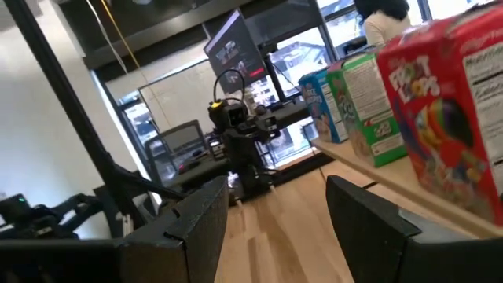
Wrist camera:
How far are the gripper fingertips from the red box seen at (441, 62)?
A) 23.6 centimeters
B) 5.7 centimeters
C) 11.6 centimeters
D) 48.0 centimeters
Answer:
C) 11.6 centimeters
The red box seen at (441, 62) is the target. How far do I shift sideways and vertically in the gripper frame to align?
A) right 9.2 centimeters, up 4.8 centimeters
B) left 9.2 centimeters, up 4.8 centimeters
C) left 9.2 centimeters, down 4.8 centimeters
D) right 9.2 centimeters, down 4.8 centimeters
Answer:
A) right 9.2 centimeters, up 4.8 centimeters
